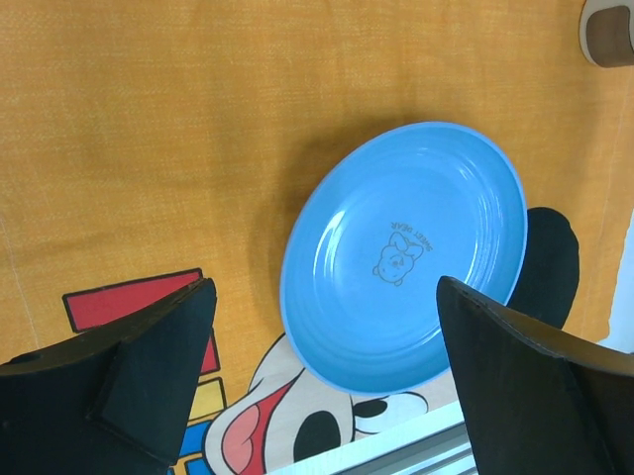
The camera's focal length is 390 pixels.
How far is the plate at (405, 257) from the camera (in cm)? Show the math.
True size ≈ 19.3 cm
Edge pixels: (305, 365), (498, 147)
Apparent size = √((498 − 305)² + (365 − 147)²) = 291 px
Depth = focal length × true size / apparent size = 390 × 19.3 / 291 = 25.9 cm
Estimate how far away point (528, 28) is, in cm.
27.8
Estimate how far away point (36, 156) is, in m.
0.19
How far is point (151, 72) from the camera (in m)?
0.20
